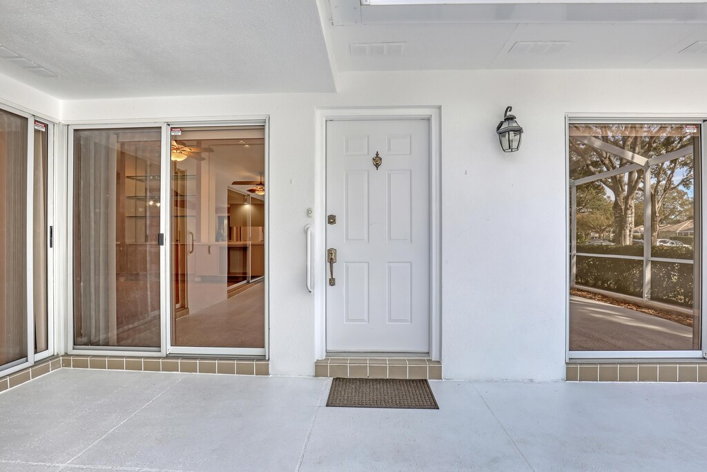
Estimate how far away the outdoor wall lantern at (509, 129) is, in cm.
248.0
